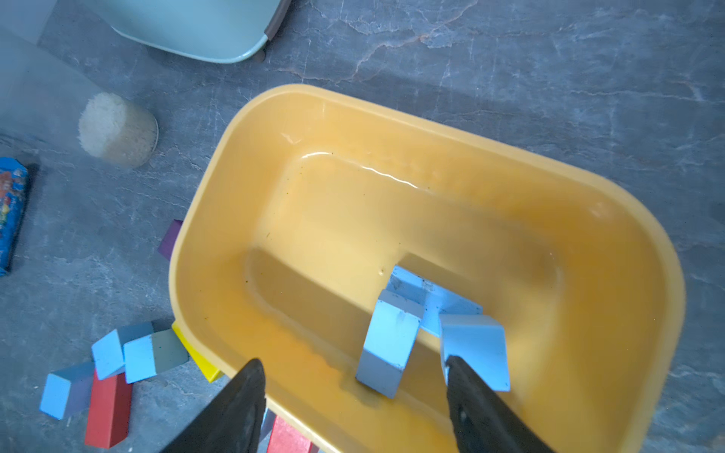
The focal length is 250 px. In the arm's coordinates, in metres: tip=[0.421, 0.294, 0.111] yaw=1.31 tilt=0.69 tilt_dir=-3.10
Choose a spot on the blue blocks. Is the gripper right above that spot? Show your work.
Blue blocks: pixel (386, 345)
Spot straight below the gripper: (380, 333)
Error right in the image: about 0.003 m
Error up in the image: about -0.007 m
Image right, in the arm's axes = (cos(yaw), sin(yaw)) = (cos(1.31), sin(1.31)) = (0.258, 0.966)
Image up, in the arm's axes = (-sin(yaw), cos(yaw)) = (-0.966, 0.258)
Move = error right * image right + error up * image up = 0.003 * (0.258, 0.966) + (-0.007) * (-0.966, 0.258) = (0.008, 0.001) m
New position = tip + move = (0.421, 0.294) + (0.008, 0.001) = (0.429, 0.295) m
Distance to move = sqrt(0.008^2 + 0.001^2) = 0.008 m
Lined up (within 0.02 m)? 0.008 < 0.02, so yes
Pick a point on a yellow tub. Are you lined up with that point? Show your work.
Yellow tub: pixel (314, 102)
Spot straight below the gripper: (380, 333)
Error right in the image: about -0.036 m
Error up in the image: about 0.132 m
Image right, in the arm's axes = (cos(yaw), sin(yaw)) = (cos(1.31), sin(1.31)) = (0.258, 0.966)
Image up, in the arm's axes = (-sin(yaw), cos(yaw)) = (-0.966, 0.258)
Move = error right * image right + error up * image up = -0.036 * (0.258, 0.966) + 0.132 * (-0.966, 0.258) = (-0.137, -0.001) m
New position = tip + move = (0.421, 0.294) + (-0.137, -0.001) = (0.284, 0.293) m
Distance to move = sqrt((-0.137)^2 + (-0.001)^2) = 0.137 m
Lined up (within 0.02 m)? 0.137 >= 0.02, so no
